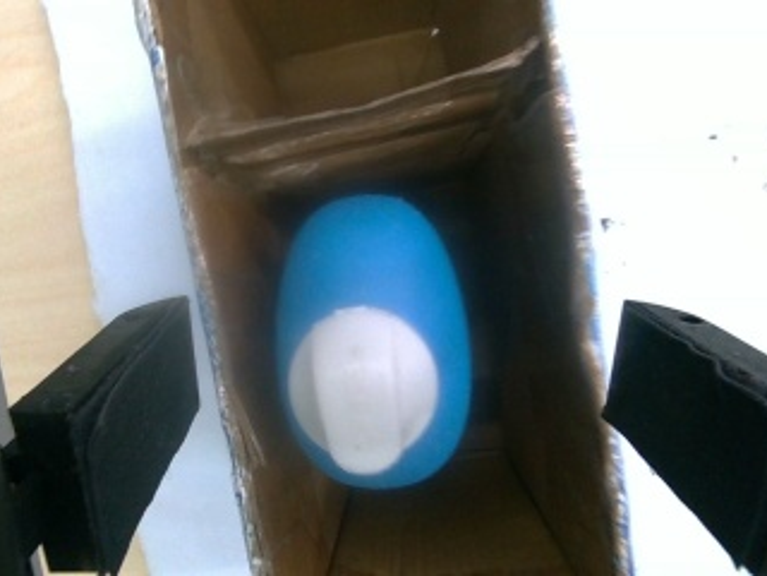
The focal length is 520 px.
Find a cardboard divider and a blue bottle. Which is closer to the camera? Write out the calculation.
Cardboard divider: pixel (509, 514), depth ≈ 21.9 cm
Blue bottle: pixel (372, 342), depth ≈ 11.1 cm
Comparison: 11.1 < 21.9
Answer: blue bottle
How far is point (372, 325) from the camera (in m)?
0.114
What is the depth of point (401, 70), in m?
0.297
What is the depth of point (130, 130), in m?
0.318
